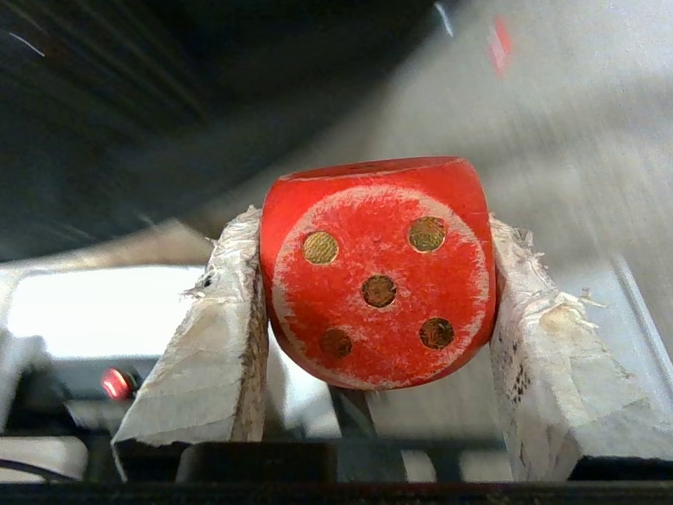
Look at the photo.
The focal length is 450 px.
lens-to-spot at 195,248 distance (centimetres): 72.0
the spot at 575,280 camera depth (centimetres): 62.0
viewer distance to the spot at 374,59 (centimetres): 70.5
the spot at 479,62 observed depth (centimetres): 67.6
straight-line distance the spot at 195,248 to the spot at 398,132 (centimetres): 36.5
